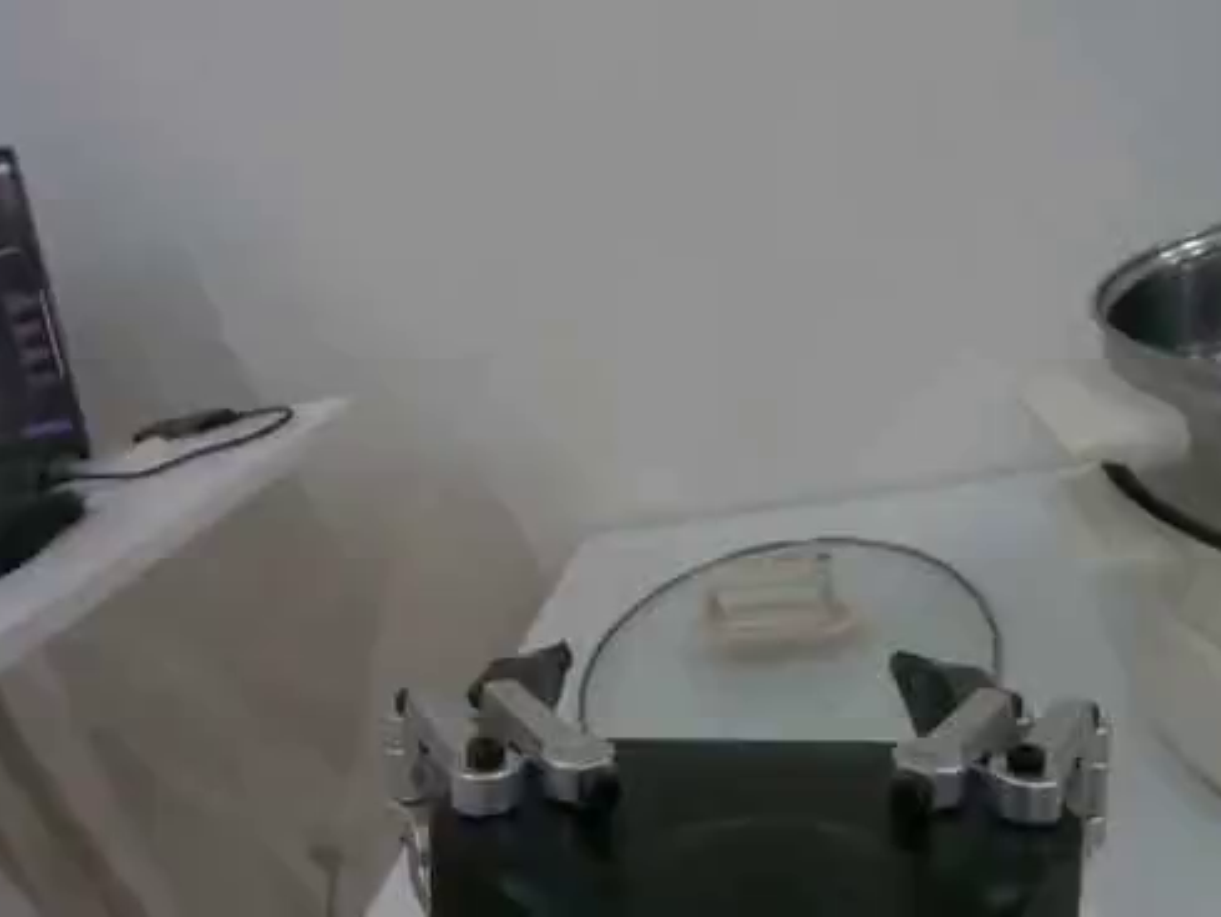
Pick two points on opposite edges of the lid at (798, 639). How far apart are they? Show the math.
True size ~ 28.8 cm
Edge pixels: (606, 639), (997, 639)
Apparent size = 997 - 606 = 391 px
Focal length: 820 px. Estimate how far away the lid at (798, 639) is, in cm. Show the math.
Depth = focal length * true size / apparent size = 820 * 28.8 / 391 = 60.4 cm
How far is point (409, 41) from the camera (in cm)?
67.7
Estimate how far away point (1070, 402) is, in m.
0.356
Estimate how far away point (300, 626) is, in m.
0.995
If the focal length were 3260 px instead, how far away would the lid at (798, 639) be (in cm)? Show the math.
Depth = focal length * true size / apparent size = 3260 * 28.8 / 391 = 240.1 cm
